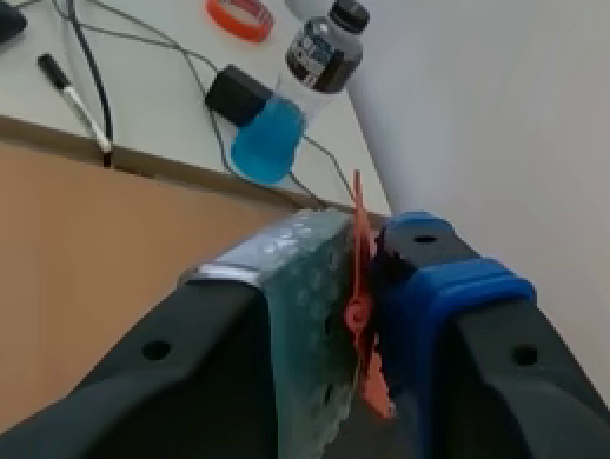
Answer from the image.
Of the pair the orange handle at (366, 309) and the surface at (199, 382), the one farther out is the orange handle at (366, 309).
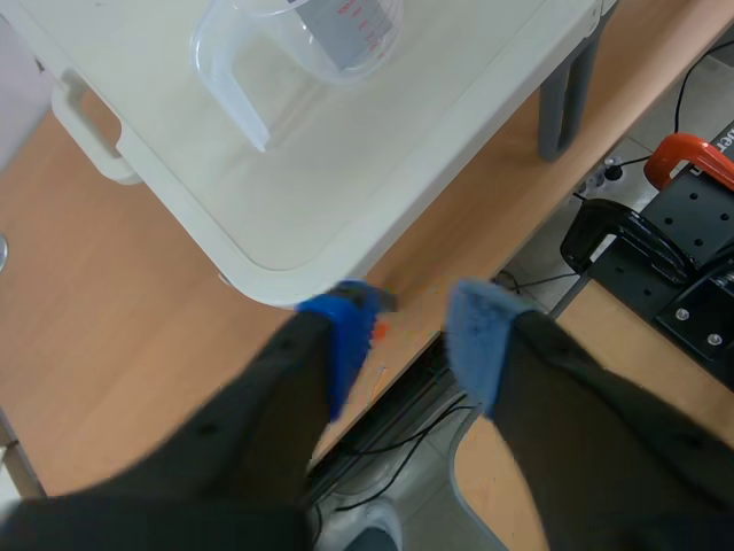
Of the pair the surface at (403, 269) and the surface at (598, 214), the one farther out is the surface at (403, 269).
